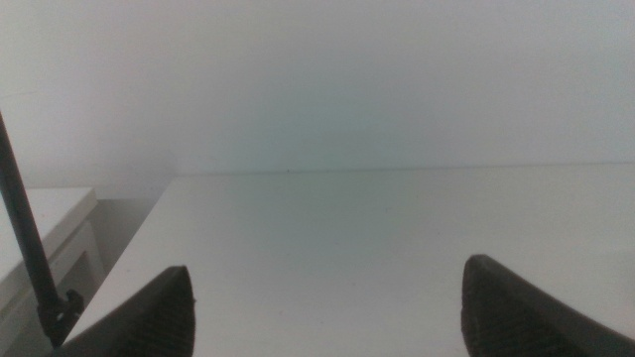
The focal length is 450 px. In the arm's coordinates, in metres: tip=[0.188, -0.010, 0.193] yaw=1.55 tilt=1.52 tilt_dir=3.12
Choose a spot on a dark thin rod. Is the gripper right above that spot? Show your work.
Dark thin rod: pixel (14, 193)
Where the gripper would land: below the picture
Error right in the picture: about -0.289 m
Error up in the picture: about 0.285 m
Picture right, in the arm's axes = (cos(yaw), sin(yaw)) = (cos(1.55), sin(1.55)) = (0.021, 1.000)
Picture up, in the arm's axes = (-sin(yaw), cos(yaw)) = (-1.000, 0.021)
Move = error right * picture right + error up * picture up = -0.289 * (0.021, 1.000) + 0.285 * (-1.000, 0.021) = (-0.291, -0.283) m
New position = tip + move = (0.188, -0.010) + (-0.291, -0.283) = (-0.103, -0.293) m
Length of the move = sqrt((-0.291)^2 + (-0.283)^2) = 0.406 m
Lined up (within 0.02 m)? 0.406 >= 0.02, so no
